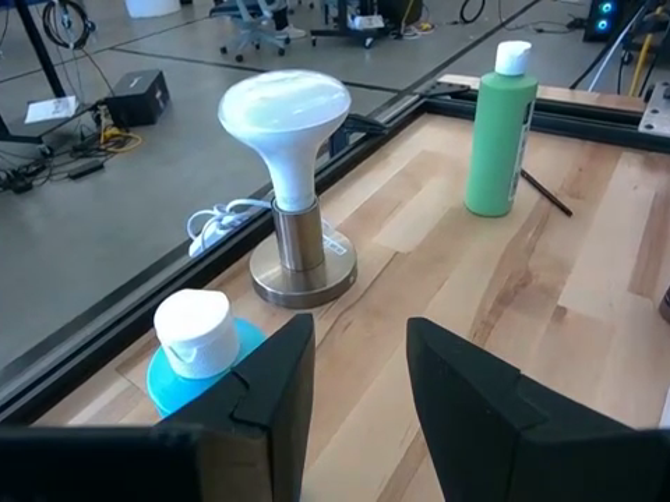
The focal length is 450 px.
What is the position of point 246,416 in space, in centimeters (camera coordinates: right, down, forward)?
(-1.2, 2.2, 6.0)

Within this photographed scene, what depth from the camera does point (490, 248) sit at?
43.2 centimetres

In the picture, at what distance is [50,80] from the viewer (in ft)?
9.35

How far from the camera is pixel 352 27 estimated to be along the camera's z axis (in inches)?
150.28

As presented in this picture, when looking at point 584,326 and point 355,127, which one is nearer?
point 584,326

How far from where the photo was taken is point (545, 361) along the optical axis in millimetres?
328

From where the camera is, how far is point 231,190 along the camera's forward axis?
217.5 centimetres

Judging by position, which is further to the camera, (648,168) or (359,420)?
(648,168)

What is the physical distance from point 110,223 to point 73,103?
1307 mm

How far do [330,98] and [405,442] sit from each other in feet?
0.77

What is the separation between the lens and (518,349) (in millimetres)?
338

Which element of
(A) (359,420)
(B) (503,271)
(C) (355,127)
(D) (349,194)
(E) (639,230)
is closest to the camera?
(A) (359,420)

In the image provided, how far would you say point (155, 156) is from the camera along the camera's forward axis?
2.52 metres

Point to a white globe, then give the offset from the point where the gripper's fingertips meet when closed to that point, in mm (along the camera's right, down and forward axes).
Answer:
[285,126], offset (-39, -101, 184)

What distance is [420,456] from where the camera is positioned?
0.915 feet

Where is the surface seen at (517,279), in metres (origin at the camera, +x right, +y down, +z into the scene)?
(0.158, 0.025, 0.397)

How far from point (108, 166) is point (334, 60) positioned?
199.9cm

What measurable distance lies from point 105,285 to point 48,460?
187.9cm
